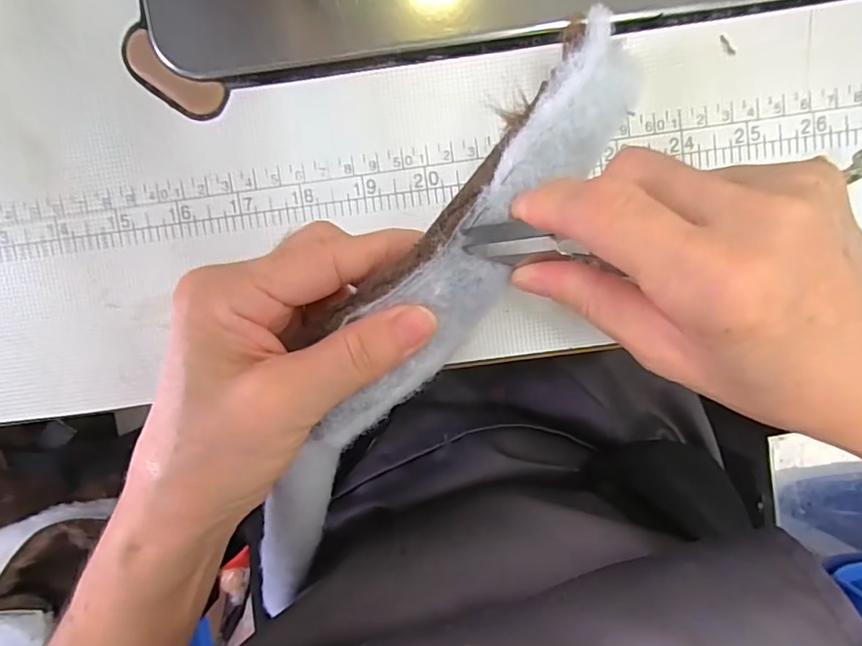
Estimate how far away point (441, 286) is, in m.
0.17
